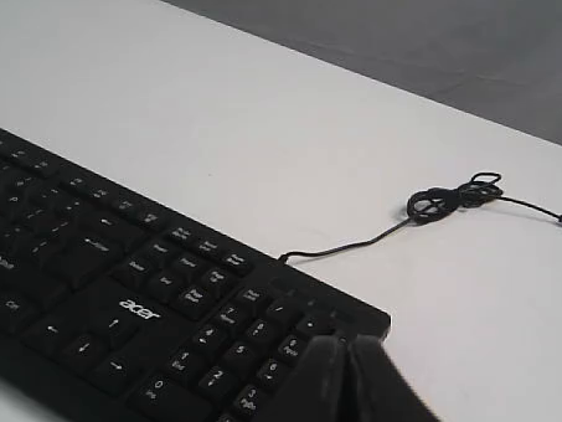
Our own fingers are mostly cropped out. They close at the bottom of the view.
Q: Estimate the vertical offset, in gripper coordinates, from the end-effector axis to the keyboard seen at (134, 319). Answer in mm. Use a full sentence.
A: The up/down offset of the keyboard seen at (134, 319) from the tool axis, in the end effector's frame, is 69 millimetres down.
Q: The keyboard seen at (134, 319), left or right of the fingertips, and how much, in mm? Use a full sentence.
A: The lateral shift required before the jaws line up with the keyboard seen at (134, 319) is 101 millimetres to the left.
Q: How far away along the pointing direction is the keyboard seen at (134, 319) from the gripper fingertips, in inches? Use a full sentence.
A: Projected onto the approach axis, the distance from the fingertips to the keyboard seen at (134, 319) comes to 6.9 inches.
